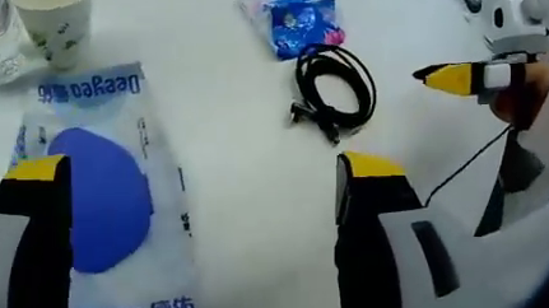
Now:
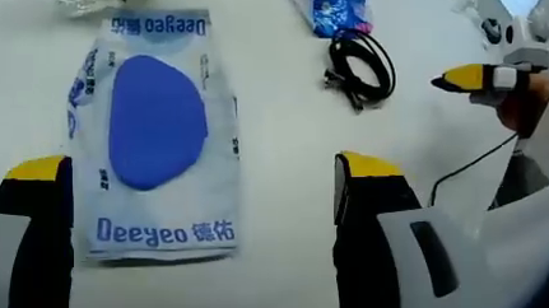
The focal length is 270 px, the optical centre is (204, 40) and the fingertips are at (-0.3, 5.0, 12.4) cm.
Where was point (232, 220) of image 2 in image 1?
[191, 296]
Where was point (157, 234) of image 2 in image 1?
out of view
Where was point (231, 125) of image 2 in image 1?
[178, 199]
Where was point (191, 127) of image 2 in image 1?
[135, 205]
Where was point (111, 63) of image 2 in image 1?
[42, 139]
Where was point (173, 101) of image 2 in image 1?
[113, 176]
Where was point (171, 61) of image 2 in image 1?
[104, 131]
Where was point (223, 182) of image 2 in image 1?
[176, 260]
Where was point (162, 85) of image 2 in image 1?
[98, 160]
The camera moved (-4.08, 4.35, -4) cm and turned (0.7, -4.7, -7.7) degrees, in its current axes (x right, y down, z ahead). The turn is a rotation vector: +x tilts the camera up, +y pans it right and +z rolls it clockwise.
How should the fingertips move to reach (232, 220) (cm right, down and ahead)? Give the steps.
Match in image 1: (191, 296)
Lens distortion: too large to triangulate
Estimated depth ≈ 15.5 cm
Right of the camera ≈ 2.0 cm
Down from the camera ≈ 12.5 cm
From the fingertips = (right, down, depth) - fingertips = (2.0, 12.5, 15.5) - (-0.3, 5.0, 12.4) = (2.3, 7.5, 3.1) cm
Is that point where the fingertips would close? no
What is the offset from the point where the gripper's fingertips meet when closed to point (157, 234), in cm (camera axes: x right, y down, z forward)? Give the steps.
Match in image 1: out of view, so can't triangulate
Estimated depth ≈ 13.4 cm
Right of the camera ≈ -2.9 cm
Down from the camera ≈ 12.1 cm
From the fingertips = (right, down, depth) - fingertips = (-2.9, 12.1, 13.4) - (-0.3, 5.0, 12.4) = (-2.6, 7.1, 1.0) cm
Is that point where the fingertips would close? no
